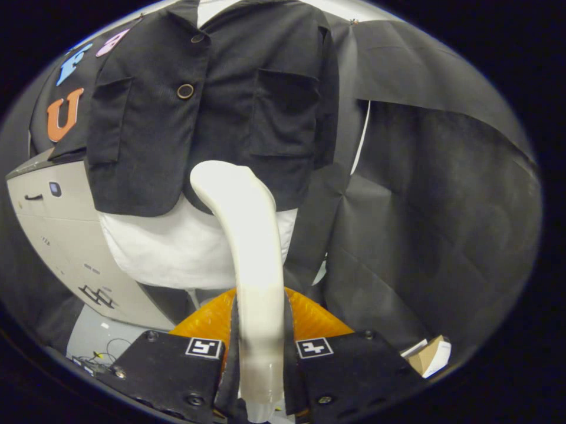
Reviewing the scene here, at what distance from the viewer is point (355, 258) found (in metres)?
0.84

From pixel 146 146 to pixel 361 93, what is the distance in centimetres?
79.9

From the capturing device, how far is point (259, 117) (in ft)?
0.70

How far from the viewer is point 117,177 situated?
18.8 centimetres

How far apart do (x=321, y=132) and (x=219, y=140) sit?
200 mm

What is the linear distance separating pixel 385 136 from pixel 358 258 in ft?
2.06

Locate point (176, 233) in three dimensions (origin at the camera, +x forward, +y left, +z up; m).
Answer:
(0.264, 0.166, -0.039)

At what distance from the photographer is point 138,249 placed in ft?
0.82

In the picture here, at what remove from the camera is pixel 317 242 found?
100.8 cm

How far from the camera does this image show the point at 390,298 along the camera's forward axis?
639mm

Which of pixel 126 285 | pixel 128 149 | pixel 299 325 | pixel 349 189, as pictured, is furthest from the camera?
pixel 349 189

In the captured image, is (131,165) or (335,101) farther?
(335,101)

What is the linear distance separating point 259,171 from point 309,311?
0.667ft

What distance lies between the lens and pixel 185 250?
0.916 feet

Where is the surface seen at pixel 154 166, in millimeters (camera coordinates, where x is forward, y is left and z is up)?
(206, 172, 73)

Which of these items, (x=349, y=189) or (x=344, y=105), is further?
(x=349, y=189)

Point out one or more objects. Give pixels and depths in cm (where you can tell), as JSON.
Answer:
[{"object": "small cardboard box", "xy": [430, 355]}, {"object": "black short jacket", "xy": [211, 106], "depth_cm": 19.4}, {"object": "pale grey machine cabinet", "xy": [58, 229]}, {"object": "white garment steamer", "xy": [250, 247], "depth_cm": 11.8}, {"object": "white undershirt", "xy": [164, 247], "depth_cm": 26.5}]

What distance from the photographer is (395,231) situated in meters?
0.65
